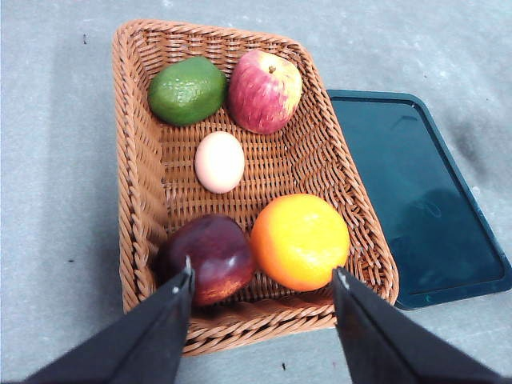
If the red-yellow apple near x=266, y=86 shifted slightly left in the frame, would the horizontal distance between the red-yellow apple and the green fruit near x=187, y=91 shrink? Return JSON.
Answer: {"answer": "yes"}
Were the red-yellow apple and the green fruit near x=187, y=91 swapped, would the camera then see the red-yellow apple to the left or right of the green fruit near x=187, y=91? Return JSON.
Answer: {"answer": "left"}
